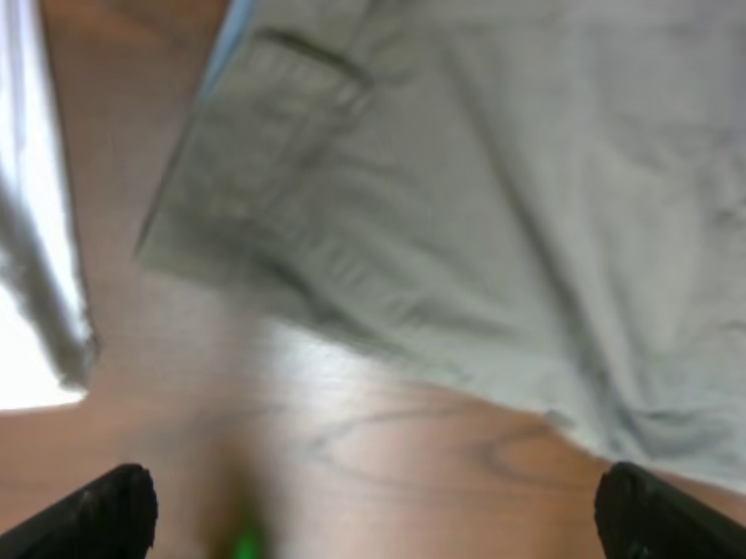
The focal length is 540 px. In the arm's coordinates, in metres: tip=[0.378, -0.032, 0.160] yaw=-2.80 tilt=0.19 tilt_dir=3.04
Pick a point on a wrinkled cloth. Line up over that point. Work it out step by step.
Wrinkled cloth: at (561, 197)
Going straight down, the gripper lands at: (314, 181)
Gap right in the picture ≈ 0.119 m
Gap up in the picture ≈ -0.012 m
Picture right, in the arm's axes = (cos(yaw), sin(yaw)) = (cos(-2.80), sin(-2.80)) = (-0.942, -0.335)
Picture up, in the arm's axes = (-sin(yaw), cos(yaw)) = (0.335, -0.942)
Move = gap right × picture right + gap up × picture up = 0.119 × (-0.942, -0.335) + (-0.012) × (0.335, -0.942) = (-0.116, -0.029) m
Goal = tip + move = (0.378, -0.032) + (-0.116, -0.029) = (0.262, -0.061) m
Length of the move = √((-0.116)² + (-0.029)²) = 0.120 m
Lined up before moving (within 0.02 m)? 0.120 ≥ 0.02, so no
